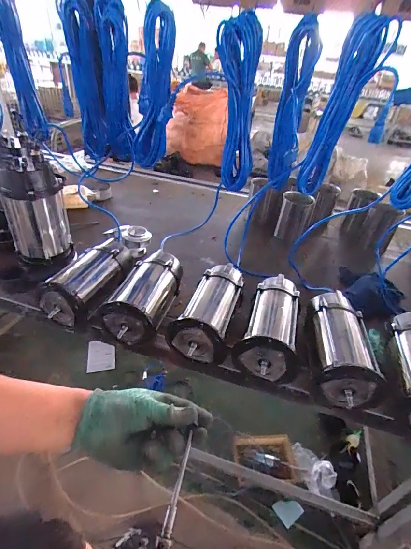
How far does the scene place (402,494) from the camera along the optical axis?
3.124 feet

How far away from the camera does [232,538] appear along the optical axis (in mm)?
1048

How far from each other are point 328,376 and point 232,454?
903mm

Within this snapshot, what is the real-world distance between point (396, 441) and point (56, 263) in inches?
66.65

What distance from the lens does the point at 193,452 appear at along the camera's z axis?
112.7 centimetres

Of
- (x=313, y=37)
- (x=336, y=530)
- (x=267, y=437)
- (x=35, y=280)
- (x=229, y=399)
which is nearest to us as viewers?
(x=313, y=37)

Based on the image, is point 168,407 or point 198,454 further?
point 198,454

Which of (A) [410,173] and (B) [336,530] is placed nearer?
(A) [410,173]

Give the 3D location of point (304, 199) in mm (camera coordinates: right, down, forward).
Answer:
(381, -292, 1163)

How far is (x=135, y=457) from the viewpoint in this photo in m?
0.354

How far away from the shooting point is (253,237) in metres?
1.205

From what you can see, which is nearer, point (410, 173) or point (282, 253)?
point (410, 173)

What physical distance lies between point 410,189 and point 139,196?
1.132 m

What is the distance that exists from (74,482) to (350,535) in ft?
3.445

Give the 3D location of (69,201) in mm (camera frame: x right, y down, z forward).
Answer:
(-585, -314, 1294)

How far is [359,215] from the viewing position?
4.232 feet

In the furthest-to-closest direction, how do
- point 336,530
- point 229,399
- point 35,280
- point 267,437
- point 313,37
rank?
1. point 229,399
2. point 267,437
3. point 336,530
4. point 35,280
5. point 313,37

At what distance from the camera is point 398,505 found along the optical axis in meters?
0.943

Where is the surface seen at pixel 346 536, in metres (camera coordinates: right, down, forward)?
(0.507, 0.939, 1.084)

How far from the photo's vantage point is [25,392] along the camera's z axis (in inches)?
13.47

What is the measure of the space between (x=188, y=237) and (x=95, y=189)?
0.644m

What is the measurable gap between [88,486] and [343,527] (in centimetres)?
97.3

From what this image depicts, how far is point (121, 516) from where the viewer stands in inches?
43.62
